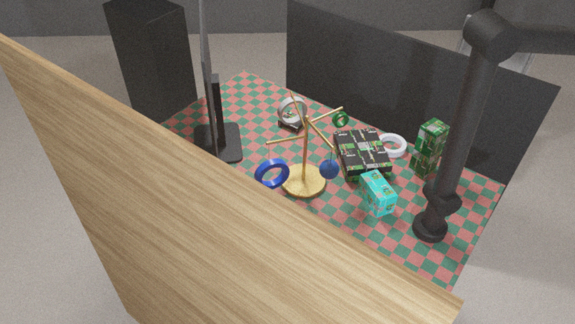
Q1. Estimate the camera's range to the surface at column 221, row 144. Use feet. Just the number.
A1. 5.0

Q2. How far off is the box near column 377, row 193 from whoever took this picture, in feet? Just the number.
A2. 4.3

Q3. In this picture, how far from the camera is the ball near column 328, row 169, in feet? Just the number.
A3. 3.8

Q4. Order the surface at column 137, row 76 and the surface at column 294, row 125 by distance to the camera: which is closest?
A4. surface at column 294, row 125

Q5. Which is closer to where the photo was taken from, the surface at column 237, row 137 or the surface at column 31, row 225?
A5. surface at column 237, row 137

